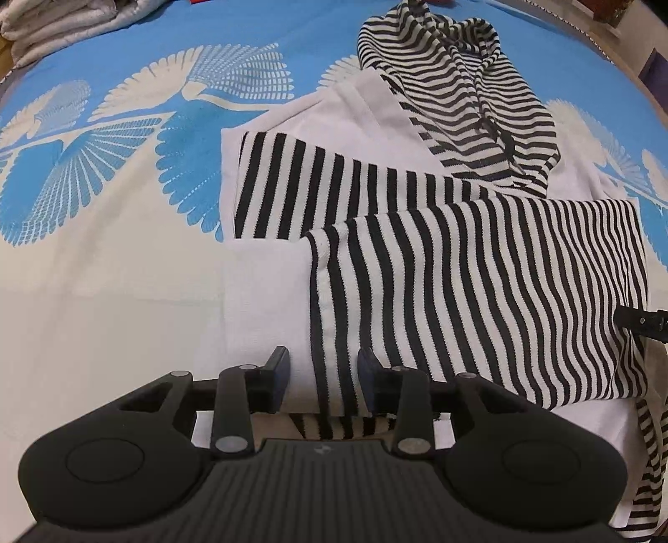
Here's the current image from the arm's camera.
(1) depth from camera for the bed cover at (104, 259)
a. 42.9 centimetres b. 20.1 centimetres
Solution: b
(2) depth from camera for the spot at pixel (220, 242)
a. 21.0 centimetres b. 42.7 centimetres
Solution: a
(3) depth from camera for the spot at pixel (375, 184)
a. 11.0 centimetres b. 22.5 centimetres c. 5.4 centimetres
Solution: b
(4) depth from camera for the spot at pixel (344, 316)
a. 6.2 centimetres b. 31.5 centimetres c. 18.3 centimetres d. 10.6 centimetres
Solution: c
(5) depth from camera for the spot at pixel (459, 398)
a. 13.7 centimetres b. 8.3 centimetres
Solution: b
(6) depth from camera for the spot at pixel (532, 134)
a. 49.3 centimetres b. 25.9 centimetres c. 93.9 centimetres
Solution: b
